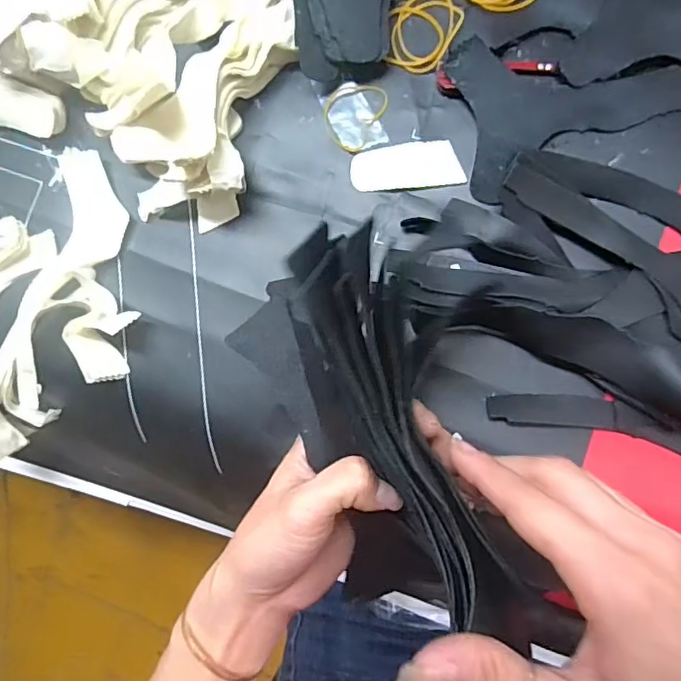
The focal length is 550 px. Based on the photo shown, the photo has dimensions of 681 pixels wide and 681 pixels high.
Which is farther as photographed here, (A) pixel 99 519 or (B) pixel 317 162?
(A) pixel 99 519

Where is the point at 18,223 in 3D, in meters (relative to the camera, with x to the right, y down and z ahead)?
(-0.218, -0.079, 0.372)

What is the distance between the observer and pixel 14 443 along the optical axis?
0.405 metres

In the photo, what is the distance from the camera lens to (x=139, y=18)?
0.357m

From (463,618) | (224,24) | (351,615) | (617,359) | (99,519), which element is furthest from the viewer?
(99,519)

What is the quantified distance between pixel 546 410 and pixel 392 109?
209mm

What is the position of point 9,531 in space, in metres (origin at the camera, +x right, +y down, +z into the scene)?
(-0.690, 0.397, 1.146)

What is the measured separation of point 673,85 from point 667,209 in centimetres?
7.2

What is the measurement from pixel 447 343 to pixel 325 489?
13.7cm

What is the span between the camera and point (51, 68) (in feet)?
1.140

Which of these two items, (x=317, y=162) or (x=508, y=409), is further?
(x=317, y=162)

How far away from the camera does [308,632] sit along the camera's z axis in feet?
1.494

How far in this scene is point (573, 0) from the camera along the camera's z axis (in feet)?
1.100

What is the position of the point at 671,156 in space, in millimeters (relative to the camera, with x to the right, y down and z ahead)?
(194, -108, 322)

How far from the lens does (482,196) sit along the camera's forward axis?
33.7 centimetres

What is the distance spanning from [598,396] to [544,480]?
0.127 metres

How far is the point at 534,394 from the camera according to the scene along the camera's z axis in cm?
32.4

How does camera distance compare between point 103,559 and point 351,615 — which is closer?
point 351,615

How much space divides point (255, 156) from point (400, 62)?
11.1 cm

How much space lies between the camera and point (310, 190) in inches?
13.98

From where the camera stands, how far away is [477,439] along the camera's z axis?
0.323 m

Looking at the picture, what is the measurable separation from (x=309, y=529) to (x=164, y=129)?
0.261m

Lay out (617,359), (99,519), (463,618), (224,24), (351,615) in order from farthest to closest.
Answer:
1. (99,519)
2. (351,615)
3. (224,24)
4. (617,359)
5. (463,618)
